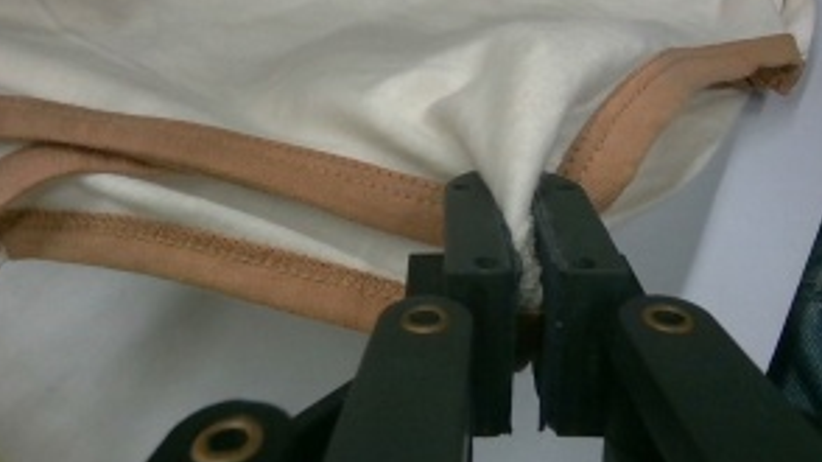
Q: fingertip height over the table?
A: 2.6in.
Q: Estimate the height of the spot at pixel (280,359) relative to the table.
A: 0.0in.
